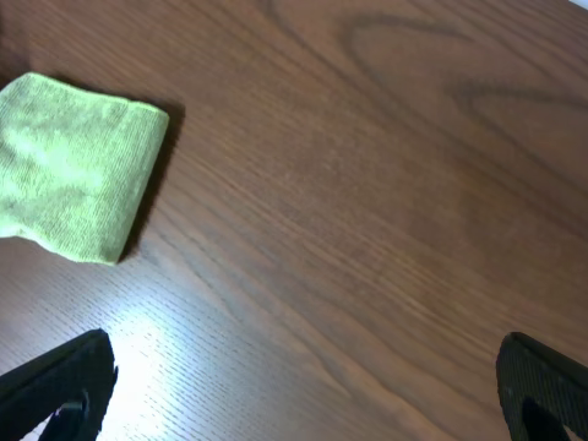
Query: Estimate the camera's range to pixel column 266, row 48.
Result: Roughly 0.326 meters
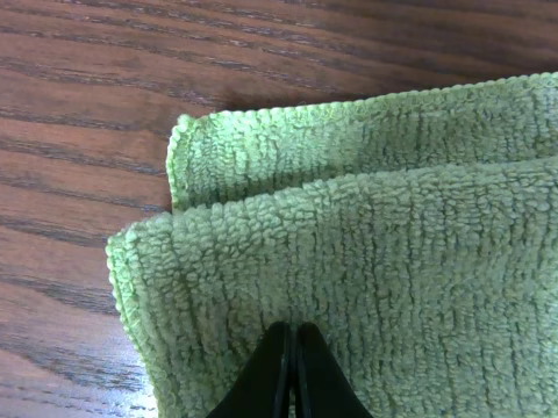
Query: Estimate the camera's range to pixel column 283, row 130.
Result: Roughly 0.094 meters
